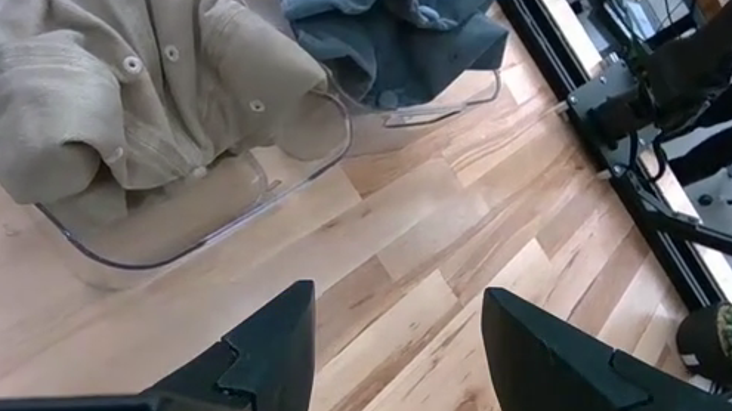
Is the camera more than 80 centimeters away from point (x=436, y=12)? no
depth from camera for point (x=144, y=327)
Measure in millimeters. roughly 296 millimeters
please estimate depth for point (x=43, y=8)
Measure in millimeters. roughly 230 millimeters
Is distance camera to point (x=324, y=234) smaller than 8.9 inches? no
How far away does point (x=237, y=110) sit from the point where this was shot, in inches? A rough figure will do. roughly 11 inches
